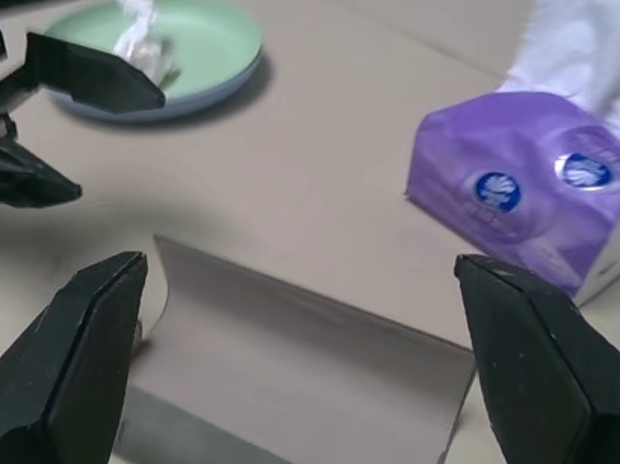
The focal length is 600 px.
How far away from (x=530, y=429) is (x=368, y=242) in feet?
0.855

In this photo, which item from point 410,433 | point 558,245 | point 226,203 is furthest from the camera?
point 226,203

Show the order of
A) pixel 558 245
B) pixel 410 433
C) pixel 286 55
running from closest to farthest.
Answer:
pixel 410 433, pixel 558 245, pixel 286 55

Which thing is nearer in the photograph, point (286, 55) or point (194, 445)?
point (194, 445)

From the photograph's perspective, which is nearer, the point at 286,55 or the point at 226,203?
the point at 226,203

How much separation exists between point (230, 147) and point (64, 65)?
0.153m

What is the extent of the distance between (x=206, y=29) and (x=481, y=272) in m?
0.487

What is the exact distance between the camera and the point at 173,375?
0.898 feet

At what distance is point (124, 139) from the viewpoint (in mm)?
425

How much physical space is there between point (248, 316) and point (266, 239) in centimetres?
7.6

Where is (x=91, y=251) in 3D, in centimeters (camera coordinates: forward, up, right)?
(33.3, -1.1, -12.6)

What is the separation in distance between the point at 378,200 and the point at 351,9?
330 millimetres

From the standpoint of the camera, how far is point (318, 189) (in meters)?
0.392

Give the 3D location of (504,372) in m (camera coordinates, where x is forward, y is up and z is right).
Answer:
(0.105, -0.024, 0.033)

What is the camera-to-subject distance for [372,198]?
388 millimetres

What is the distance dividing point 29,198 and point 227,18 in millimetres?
362

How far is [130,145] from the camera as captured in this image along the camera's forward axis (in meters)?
0.419

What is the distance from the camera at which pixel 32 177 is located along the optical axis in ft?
0.722

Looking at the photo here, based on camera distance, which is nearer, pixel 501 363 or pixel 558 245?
pixel 501 363

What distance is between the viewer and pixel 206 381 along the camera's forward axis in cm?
27.3

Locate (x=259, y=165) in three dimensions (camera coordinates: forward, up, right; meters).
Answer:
(0.408, 0.046, -0.035)

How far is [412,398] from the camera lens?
0.274 metres

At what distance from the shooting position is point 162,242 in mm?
273
